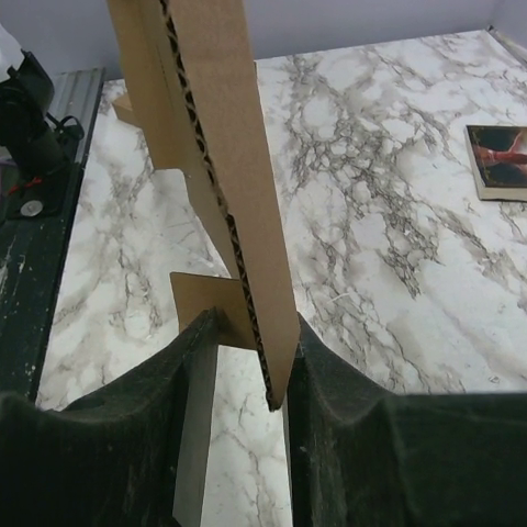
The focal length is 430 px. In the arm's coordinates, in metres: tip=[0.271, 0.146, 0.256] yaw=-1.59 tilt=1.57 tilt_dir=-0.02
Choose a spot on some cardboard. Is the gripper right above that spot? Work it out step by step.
Cardboard: pixel (198, 37)
Going straight down, the gripper lands at: (248, 318)
Gap right in the image ≈ -0.002 m
Gap up in the image ≈ 0.004 m
Image right, in the arm's axes = (cos(yaw), sin(yaw)) = (cos(-1.59), sin(-1.59)) = (-0.019, -1.000)
Image up, in the arm's axes = (-sin(yaw), cos(yaw)) = (1.000, -0.019)
Move = gap right * image right + gap up * image up = -0.002 * (-0.019, -1.000) + 0.004 * (1.000, -0.019) = (0.004, 0.002) m
New position = tip + move = (0.271, 0.146) + (0.004, 0.002) = (0.275, 0.148) m
Distance to move = sqrt(0.004^2 + 0.002^2) = 0.004 m
Lined up (within 0.02 m)? 0.004 < 0.02, so yes
